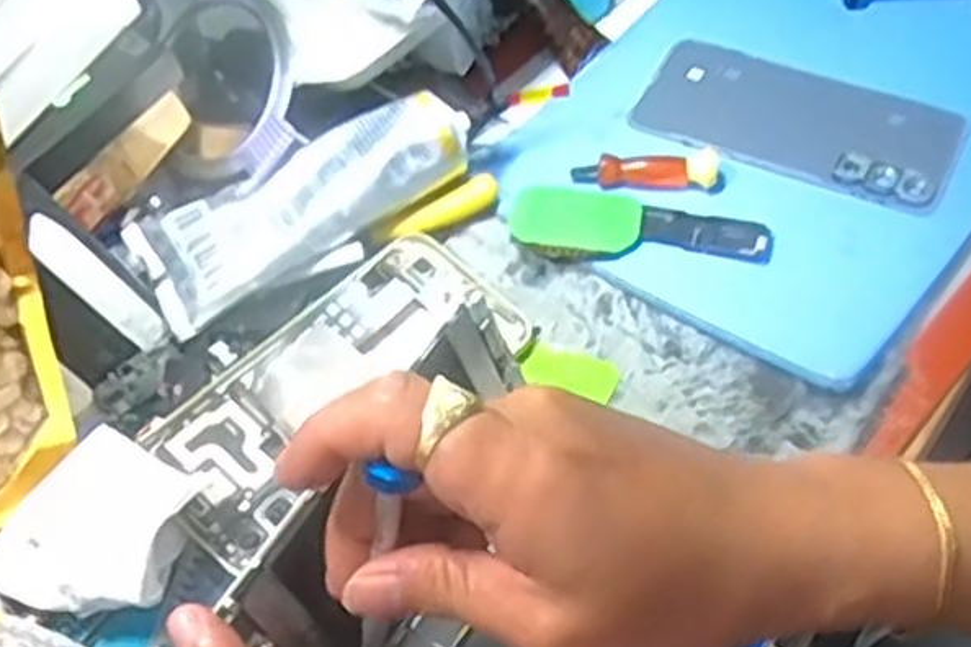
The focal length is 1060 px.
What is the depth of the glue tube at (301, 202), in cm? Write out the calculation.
Opposite edges: (154, 286), (468, 132)
Real size ≈ 14.8 cm
Apparent size = sqrt((468 - 154)^2 + (286 - 132)^2) = 350 px
Distance = focal length * real size / apparent size = 1060 * 14.8 / 350 = 44.8 cm
